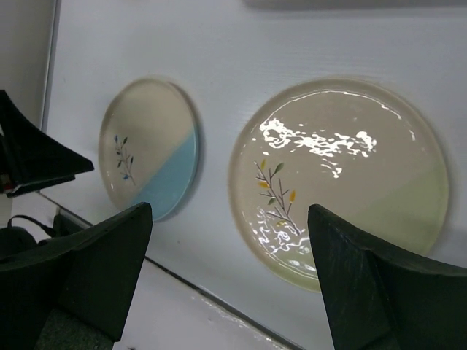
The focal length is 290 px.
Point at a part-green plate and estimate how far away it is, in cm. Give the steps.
Location: (342, 181)
Endpoints: (233, 215), (437, 142)
Apparent size = √((437 - 233)² + (215 - 142)²) = 217 px
Real size ≈ 21.0 cm
Depth = focal length · real size / apparent size = 290 · 21.0 / 217 = 28.1 cm
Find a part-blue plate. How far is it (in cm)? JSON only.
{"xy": [150, 149], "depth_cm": 41.4}
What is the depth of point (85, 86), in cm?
51.2
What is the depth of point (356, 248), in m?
0.09
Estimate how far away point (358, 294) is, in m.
0.09
